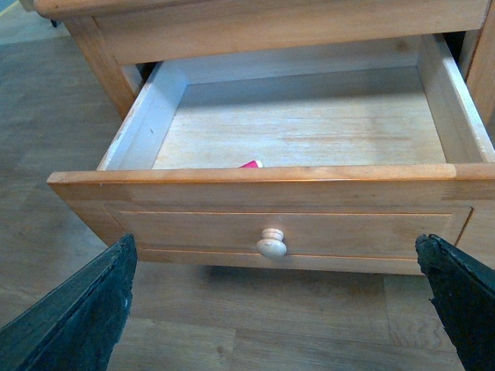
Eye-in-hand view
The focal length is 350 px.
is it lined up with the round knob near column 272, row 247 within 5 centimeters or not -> no
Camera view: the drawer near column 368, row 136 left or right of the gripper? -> right
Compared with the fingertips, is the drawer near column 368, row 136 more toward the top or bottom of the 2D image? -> top
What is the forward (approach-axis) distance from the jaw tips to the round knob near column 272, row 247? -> 13.7 centimeters
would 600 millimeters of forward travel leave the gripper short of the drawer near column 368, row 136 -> no
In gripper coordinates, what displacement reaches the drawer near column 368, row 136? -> right: 13.2 centimeters, down: 10.2 centimeters and forward: 28.6 centimeters
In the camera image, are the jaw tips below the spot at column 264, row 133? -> yes
